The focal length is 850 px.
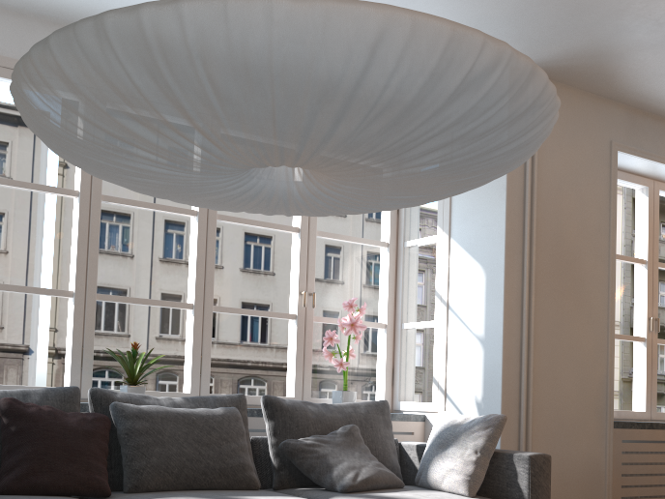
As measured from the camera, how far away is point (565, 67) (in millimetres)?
5046

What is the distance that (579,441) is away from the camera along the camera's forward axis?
16.6 ft

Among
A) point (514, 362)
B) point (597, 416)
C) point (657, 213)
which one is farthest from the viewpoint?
point (657, 213)

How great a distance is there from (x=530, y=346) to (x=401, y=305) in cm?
98

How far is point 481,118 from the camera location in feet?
6.72

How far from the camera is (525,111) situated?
211cm

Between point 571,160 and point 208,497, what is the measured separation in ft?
10.2

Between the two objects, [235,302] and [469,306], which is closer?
[469,306]

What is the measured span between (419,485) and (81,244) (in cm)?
216

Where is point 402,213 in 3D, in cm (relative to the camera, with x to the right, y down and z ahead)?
(45, -23, 568)

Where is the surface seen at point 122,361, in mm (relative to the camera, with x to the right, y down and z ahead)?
(-1066, 562, 4255)

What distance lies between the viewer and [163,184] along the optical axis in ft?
7.97

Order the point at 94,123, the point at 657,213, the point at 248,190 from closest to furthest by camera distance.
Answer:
the point at 94,123 → the point at 248,190 → the point at 657,213

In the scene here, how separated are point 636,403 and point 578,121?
22842 mm

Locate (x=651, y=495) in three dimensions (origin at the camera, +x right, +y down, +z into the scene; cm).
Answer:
(202, 155, 537)

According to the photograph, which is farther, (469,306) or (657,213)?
(657,213)

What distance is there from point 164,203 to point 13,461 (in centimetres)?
5268

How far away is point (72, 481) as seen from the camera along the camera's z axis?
10.9ft

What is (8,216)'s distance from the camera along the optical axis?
55.6 meters

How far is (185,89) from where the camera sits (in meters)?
1.87

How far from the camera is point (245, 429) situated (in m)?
4.00

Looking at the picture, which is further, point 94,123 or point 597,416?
point 597,416

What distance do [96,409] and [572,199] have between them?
3074 millimetres
